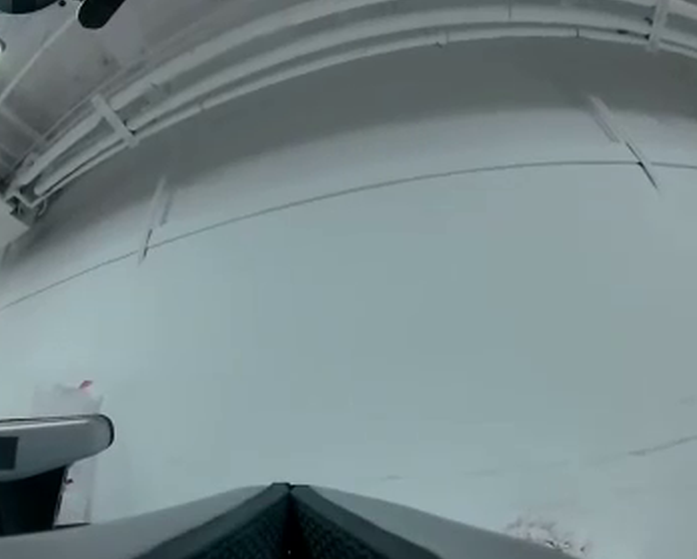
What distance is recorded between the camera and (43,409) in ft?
2.51

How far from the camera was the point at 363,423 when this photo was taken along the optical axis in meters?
0.79

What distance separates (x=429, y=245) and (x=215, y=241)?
2.918 feet

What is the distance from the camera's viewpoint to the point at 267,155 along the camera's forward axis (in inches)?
60.36

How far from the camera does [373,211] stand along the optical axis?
1.17 meters

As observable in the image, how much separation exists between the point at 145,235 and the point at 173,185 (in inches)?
14.92

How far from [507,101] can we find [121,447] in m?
2.35

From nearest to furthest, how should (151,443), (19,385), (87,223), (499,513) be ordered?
(499,513), (151,443), (19,385), (87,223)

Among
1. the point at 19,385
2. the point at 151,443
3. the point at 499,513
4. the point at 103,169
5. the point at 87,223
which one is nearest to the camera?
the point at 499,513

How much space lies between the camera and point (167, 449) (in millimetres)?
826

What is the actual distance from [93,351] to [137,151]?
1.78 m

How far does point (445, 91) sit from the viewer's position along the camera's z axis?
1529mm

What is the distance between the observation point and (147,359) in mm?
1040

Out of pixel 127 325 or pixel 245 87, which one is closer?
pixel 127 325

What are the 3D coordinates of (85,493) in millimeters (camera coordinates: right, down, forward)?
(-1071, 849, 747)

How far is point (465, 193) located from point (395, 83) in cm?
95.1

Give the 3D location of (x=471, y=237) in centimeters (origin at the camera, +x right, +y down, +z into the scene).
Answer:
(41.3, -14.8, 102.9)

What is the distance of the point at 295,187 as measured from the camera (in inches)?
52.43

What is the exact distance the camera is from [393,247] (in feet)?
3.50

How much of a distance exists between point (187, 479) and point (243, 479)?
0.22m

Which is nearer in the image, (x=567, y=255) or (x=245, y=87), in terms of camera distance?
(x=567, y=255)

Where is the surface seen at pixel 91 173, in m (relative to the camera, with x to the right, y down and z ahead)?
(-2.294, -1.114, 2.202)

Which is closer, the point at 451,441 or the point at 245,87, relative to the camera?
the point at 451,441
